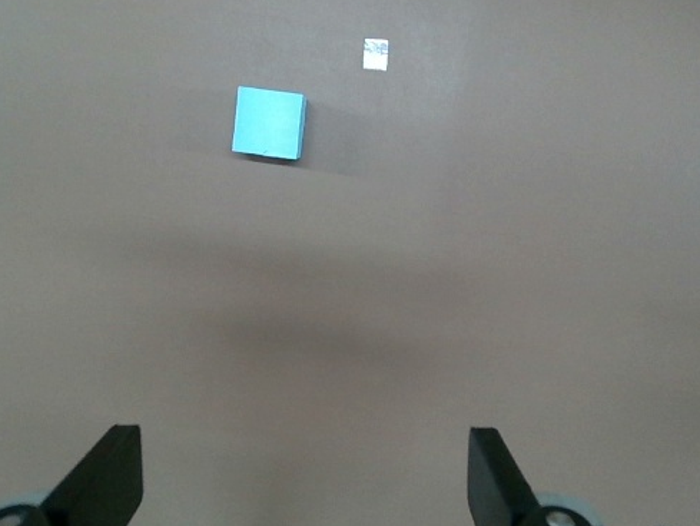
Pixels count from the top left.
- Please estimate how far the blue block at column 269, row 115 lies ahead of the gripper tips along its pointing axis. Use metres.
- Along the gripper's pointing direction, the blue block at column 269, row 115 lies ahead of the fingertips by 0.380 m.
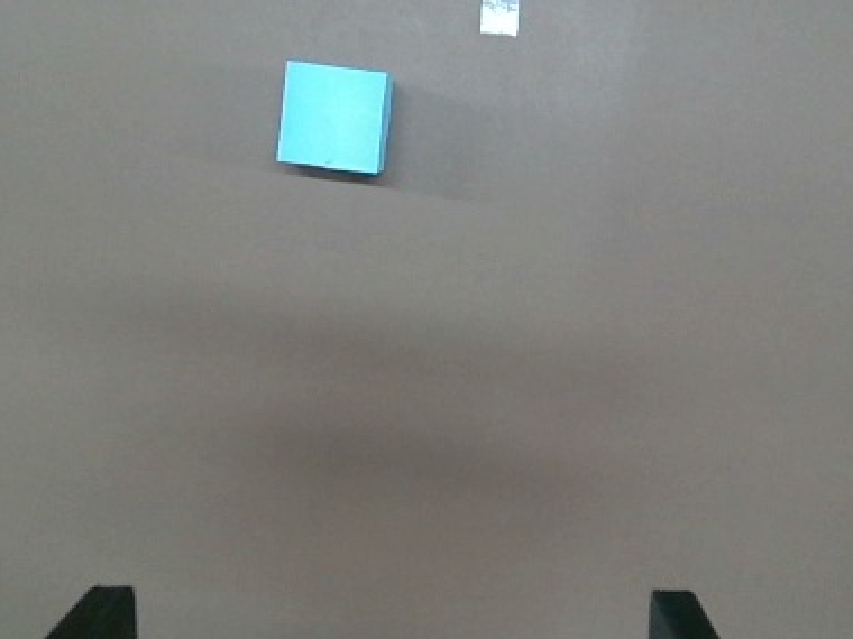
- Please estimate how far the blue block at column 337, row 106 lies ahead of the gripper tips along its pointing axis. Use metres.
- Along the gripper's pointing direction, the blue block at column 337, row 106 lies ahead of the fingertips by 0.385 m.
